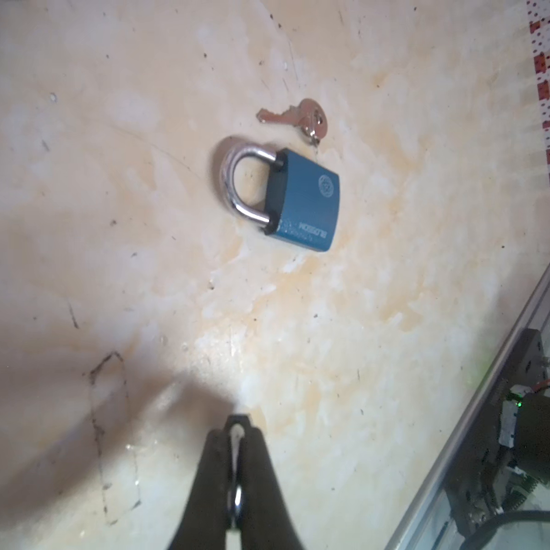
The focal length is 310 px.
1. Need to know how long the blue padlock @ (x=302, y=195) is before moving on.
A. 2.3 inches
B. 3.3 inches
A
2. Camera-to-small key @ (x=305, y=115) range?
A. 1.8 inches
B. 1.0 inches
C. 6.1 inches
D. 3.3 inches
C
3. From where this photo was taken, how far away is the blue padlock @ (x=302, y=195)?
A. 8.7 inches
B. 5.4 inches
C. 14.1 inches
D. 3.3 inches
B
